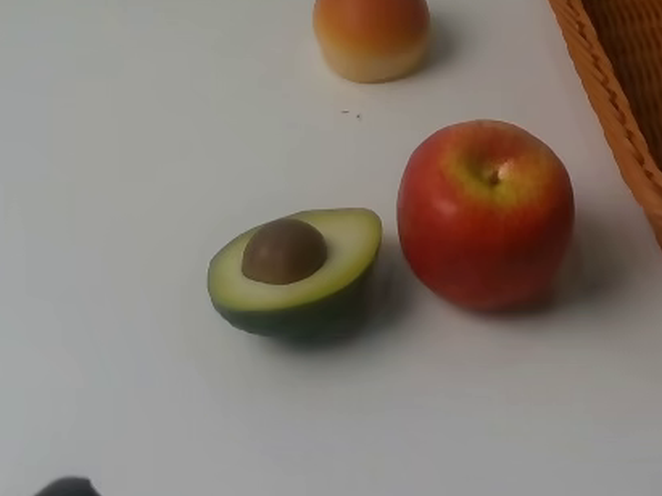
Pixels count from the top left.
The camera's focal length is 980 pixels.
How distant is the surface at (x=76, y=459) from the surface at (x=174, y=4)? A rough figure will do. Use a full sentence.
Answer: Between the surface at (x=174, y=4) and the surface at (x=76, y=459), the distance is 31 centimeters.
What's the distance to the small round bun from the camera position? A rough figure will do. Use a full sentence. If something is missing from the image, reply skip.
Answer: The range from the camera to the small round bun is 54 centimeters.
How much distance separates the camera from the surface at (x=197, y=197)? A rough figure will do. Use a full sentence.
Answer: The distance between the camera and the surface at (x=197, y=197) comes out to 52 centimeters.
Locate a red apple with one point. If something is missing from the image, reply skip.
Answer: (x=485, y=211)
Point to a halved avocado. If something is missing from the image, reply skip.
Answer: (x=297, y=271)
